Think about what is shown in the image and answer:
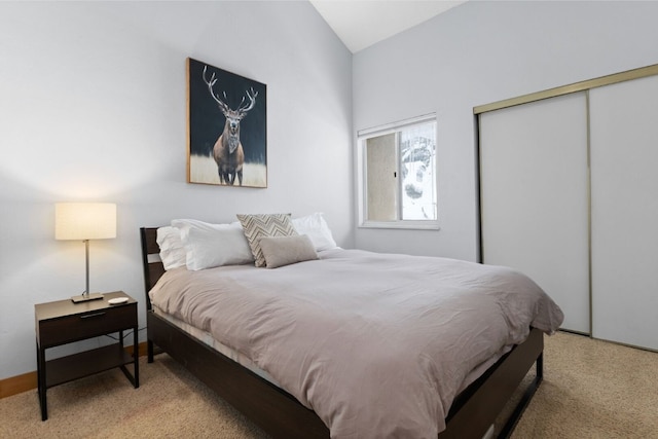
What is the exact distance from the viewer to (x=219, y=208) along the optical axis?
9.66 ft

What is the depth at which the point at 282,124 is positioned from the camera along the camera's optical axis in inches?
136

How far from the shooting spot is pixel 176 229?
8.00 ft

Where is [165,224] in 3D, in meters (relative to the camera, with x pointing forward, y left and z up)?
(2.60, 1.26, -0.04)

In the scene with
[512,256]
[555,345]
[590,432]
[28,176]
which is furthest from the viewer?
[512,256]

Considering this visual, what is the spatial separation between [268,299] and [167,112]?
191 centimetres

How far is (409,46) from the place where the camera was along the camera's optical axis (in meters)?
3.67

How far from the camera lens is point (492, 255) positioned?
125 inches

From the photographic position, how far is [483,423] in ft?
4.29

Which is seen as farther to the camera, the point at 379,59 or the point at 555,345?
the point at 379,59

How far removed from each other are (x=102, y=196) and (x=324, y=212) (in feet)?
7.14

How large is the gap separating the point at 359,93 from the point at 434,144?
1211mm

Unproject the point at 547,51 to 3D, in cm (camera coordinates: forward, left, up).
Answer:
(278, -180, 138)

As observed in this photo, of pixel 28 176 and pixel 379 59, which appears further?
pixel 379 59

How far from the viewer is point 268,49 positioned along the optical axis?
333 centimetres

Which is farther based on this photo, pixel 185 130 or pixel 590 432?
pixel 185 130

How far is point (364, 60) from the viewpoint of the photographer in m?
4.12

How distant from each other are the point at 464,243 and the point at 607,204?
3.74ft

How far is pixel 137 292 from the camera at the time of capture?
8.11ft

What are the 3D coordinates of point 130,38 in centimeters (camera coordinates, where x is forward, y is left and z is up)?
(242, 143, 130)

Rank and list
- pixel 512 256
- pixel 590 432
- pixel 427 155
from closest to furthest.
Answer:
pixel 590 432 → pixel 512 256 → pixel 427 155

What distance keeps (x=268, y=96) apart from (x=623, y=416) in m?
3.42

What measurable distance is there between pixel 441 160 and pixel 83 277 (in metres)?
3.19
